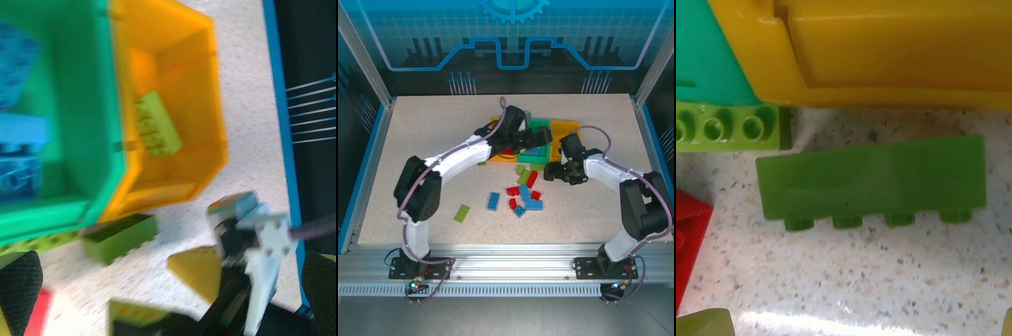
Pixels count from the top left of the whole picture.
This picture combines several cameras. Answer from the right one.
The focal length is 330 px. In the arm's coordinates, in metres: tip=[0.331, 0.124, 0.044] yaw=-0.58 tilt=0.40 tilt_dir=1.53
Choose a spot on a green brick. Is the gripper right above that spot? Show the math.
Green brick: at (873, 179)
Going straight down, the gripper lands at: (885, 282)
Offset right in the picture ≈ 0.003 m
Offset up in the picture ≈ 0.041 m
Picture right, in the arm's axes = (cos(yaw), sin(yaw)) = (cos(-0.58), sin(-0.58)) = (0.836, -0.548)
Picture up, in the arm's axes = (-sin(yaw), cos(yaw)) = (0.548, 0.836)
Move = offset right × picture right + offset up × picture up = 0.003 × (0.836, -0.548) + 0.041 × (0.548, 0.836) = (0.025, 0.033) m
New position = tip + move = (0.331, 0.124) + (0.025, 0.033) = (0.356, 0.157) m
Distance to move = √(0.025² + 0.033²) = 0.041 m
Lined up (within 0.02 m)? 0.041 ≥ 0.02, so no
